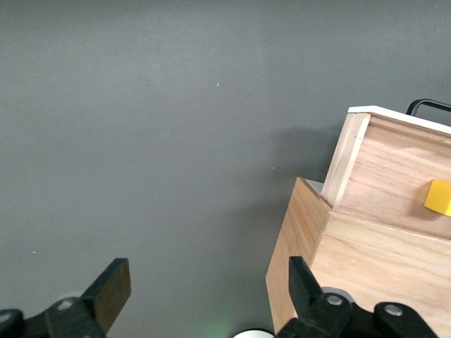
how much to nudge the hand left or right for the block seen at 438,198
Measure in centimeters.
right by 34.0 centimeters
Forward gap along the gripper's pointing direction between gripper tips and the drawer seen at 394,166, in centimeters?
28.8 centimeters
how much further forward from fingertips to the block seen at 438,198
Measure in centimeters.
26.0 centimeters
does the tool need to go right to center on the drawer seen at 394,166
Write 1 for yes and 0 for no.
1
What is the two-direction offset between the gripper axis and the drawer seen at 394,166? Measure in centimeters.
right by 28.4 centimeters; up by 4.6 centimeters
